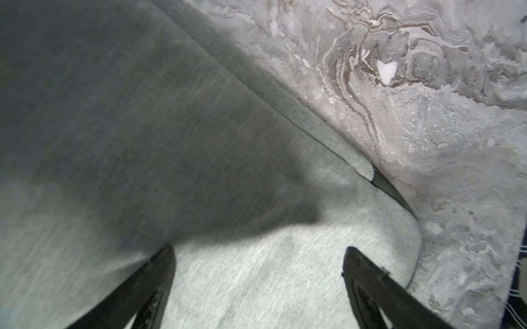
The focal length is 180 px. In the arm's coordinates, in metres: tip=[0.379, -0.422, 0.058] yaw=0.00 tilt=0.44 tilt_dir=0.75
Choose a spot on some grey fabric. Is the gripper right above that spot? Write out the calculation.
Grey fabric: at (149, 153)
Spot straight below the gripper: (254, 248)
Offset right in the image ≈ -0.051 m
Offset up in the image ≈ 0.053 m
Image right, in the arm's axes = (cos(yaw), sin(yaw)) = (cos(0.00), sin(0.00)) = (1.000, 0.000)
Image up, in the arm's axes = (-sin(yaw), cos(yaw)) = (0.000, 1.000)
Move = offset right · image right + offset up · image up = -0.051 · (1.000, 0.000) + 0.053 · (0.000, 1.000) = (-0.051, 0.053) m
Target = tip + move = (0.379, -0.422) + (-0.051, 0.053) = (0.328, -0.369) m
Length of the move = √((-0.051)² + 0.053²) = 0.074 m
Lined up (within 0.02 m)? 0.074 ≥ 0.02, so no
